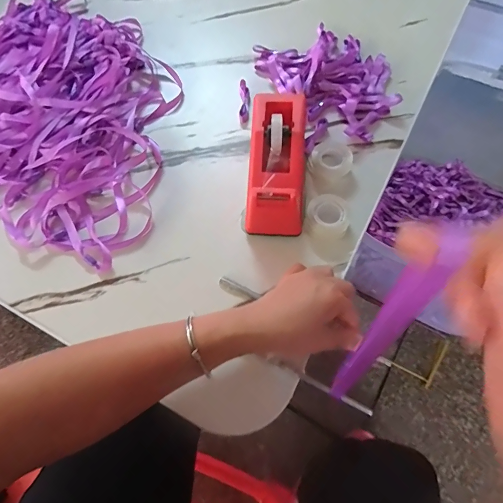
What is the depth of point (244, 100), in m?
0.478
